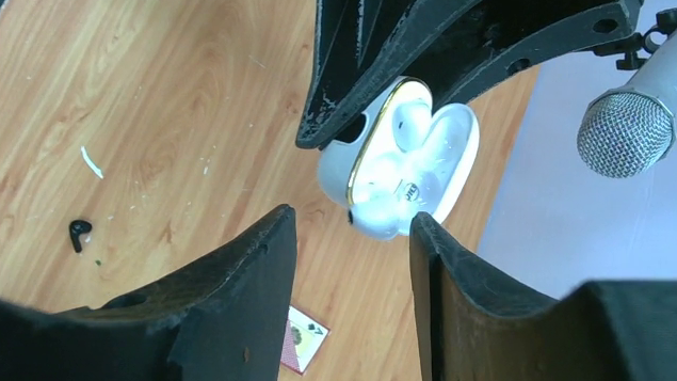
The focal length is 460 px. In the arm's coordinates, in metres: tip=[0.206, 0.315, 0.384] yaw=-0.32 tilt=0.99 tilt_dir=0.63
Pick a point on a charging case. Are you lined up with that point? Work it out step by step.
Charging case: pixel (388, 183)
Where the gripper would land, going straight down: (106, 149)
Offset right in the picture ~ 0.019 m
Offset up in the picture ~ 0.010 m (measured in the arm's xy plane; from this camera angle, the point appears below the landing spot)
Picture right, in the arm's axes = (cos(yaw), sin(yaw)) = (cos(-0.32), sin(-0.32)) = (0.949, -0.315)
Picture up, in the arm's axes = (-sin(yaw), cos(yaw)) = (0.315, 0.949)
Move = offset right * picture right + offset up * picture up = 0.019 * (0.949, -0.315) + 0.010 * (0.315, 0.949) = (0.021, 0.004) m
New position = tip + move = (0.206, 0.315) + (0.021, 0.004) = (0.227, 0.319) m
Distance to move = sqrt(0.021**2 + 0.004**2) = 0.021 m
Lined up (within 0.02 m)? 0.021 >= 0.02, so no
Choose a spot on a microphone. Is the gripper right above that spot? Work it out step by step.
Microphone: pixel (627, 130)
Where the gripper would land, going straight down: (106, 149)
Offset right in the picture ~ 0.172 m
Offset up in the picture ~ 0.023 m
Picture right, in the arm's axes = (cos(yaw), sin(yaw)) = (cos(-0.32), sin(-0.32)) = (0.949, -0.315)
Picture up, in the arm's axes = (-sin(yaw), cos(yaw)) = (0.315, 0.949)
Move = offset right * picture right + offset up * picture up = 0.172 * (0.949, -0.315) + 0.023 * (0.315, 0.949) = (0.170, -0.032) m
New position = tip + move = (0.206, 0.315) + (0.170, -0.032) = (0.376, 0.283) m
Distance to move = sqrt(0.170**2 + (-0.032)**2) = 0.173 m
Lined up (within 0.02 m)? 0.173 >= 0.02, so no
